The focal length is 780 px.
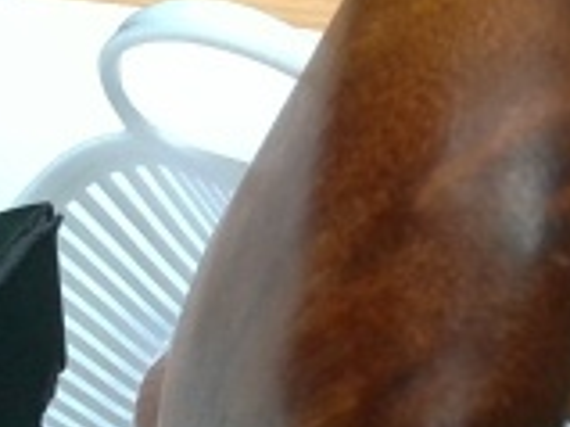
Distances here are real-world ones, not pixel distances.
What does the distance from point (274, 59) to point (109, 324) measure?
0.425 ft

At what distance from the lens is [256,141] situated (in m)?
0.343

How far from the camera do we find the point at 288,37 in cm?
15.1

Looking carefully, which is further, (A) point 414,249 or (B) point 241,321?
(B) point 241,321

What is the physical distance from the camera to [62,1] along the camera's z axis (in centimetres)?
47.2

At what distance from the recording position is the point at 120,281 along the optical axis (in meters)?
0.249

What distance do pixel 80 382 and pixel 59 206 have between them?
0.055m

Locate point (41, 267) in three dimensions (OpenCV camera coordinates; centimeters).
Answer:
(-2.8, 0.6, 8.8)

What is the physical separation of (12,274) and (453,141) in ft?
0.166

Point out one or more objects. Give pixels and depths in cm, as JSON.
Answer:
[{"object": "brown wooden hairbrush", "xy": [410, 231], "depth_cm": 5.2}, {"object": "small white slatted basket", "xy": [105, 324], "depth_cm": 24.8}]

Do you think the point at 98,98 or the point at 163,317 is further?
the point at 98,98

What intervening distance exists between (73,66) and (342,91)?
1.280ft

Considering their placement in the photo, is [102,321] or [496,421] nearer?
[496,421]

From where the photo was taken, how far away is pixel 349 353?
0.053m

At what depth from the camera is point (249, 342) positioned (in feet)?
0.253

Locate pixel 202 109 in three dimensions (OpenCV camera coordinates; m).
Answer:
(-0.039, -0.049, 0.371)

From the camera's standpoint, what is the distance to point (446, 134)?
53 millimetres

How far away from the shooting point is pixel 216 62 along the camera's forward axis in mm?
388
